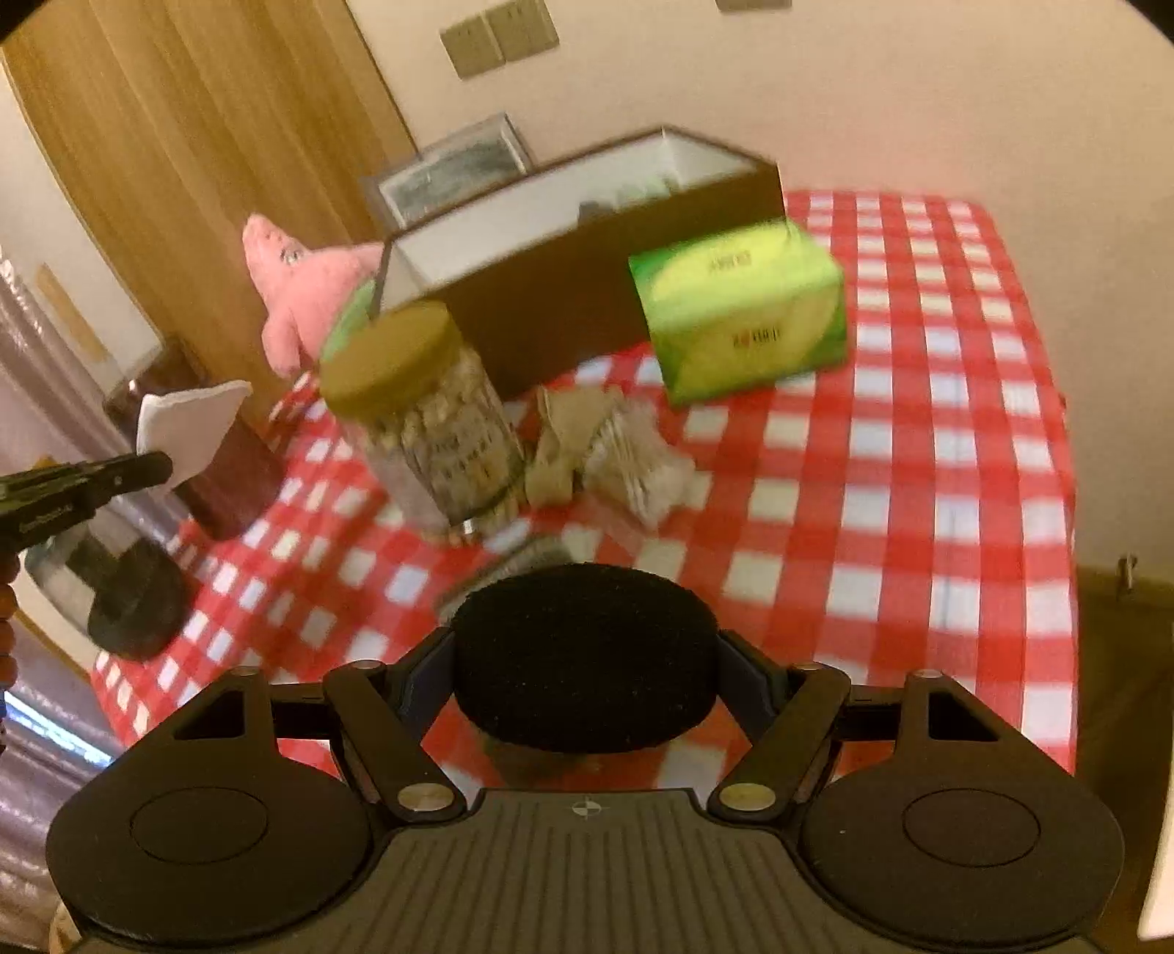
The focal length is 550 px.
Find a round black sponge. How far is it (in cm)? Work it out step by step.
Pixel: (580, 657)
Opposite edges: (456, 658), (716, 658)
Apparent size = 716 − 456 = 260 px
Real size ≈ 6.3 cm
Depth = focal length × real size / apparent size = 550 × 6.3 / 260 = 13.3 cm
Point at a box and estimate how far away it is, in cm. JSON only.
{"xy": [743, 306], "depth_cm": 31.2}
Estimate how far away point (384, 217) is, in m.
0.616
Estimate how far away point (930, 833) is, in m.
0.045
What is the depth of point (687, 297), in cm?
32.2
